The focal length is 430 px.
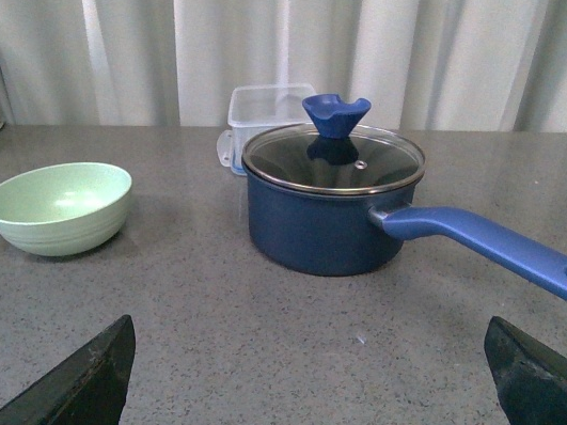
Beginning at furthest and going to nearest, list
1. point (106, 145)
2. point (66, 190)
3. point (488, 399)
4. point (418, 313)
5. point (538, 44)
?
point (538, 44) → point (106, 145) → point (66, 190) → point (418, 313) → point (488, 399)

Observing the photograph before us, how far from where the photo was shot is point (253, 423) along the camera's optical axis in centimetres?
25.4

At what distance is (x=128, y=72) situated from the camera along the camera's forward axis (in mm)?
723

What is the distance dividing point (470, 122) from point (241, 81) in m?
0.408

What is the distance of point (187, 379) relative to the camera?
0.921 ft

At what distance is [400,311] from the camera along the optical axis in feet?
1.142

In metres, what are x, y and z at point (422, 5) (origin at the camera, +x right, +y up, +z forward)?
(0.218, 0.325, 0.688)

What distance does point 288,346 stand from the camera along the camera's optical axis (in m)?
0.310

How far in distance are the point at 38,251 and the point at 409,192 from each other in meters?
0.334

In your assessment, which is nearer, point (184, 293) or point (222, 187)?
point (184, 293)

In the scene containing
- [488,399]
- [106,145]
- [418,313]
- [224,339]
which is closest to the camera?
[488,399]

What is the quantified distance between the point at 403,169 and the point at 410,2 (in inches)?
16.46

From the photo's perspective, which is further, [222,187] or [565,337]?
[222,187]

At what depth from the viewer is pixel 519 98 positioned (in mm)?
757

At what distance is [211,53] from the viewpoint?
71.0 cm

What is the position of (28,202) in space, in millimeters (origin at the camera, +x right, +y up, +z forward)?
(-263, 11, 426)

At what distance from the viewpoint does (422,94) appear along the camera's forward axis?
755 millimetres

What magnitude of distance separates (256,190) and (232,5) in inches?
17.43

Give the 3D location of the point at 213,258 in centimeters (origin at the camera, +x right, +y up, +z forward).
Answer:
(-6.8, -4.5, 40.6)

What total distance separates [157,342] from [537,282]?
0.835ft

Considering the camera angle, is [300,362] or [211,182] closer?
[300,362]

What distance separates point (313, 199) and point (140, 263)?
7.00 inches

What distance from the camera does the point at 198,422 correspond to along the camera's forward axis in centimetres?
25.3
